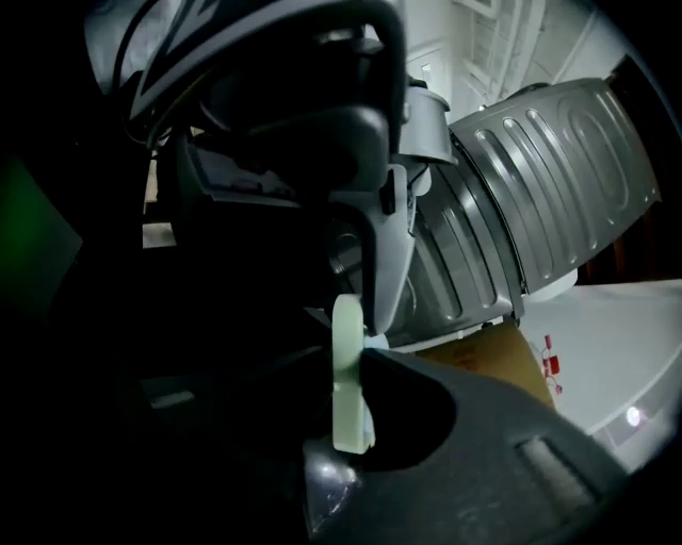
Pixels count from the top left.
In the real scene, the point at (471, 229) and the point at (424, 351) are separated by 58.9 cm, point to point.
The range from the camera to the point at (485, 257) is 31.3 cm.
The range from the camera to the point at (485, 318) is 32.9 cm.
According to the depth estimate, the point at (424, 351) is 65.1 cm from the camera.
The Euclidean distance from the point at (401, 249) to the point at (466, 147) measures 42.6 cm.
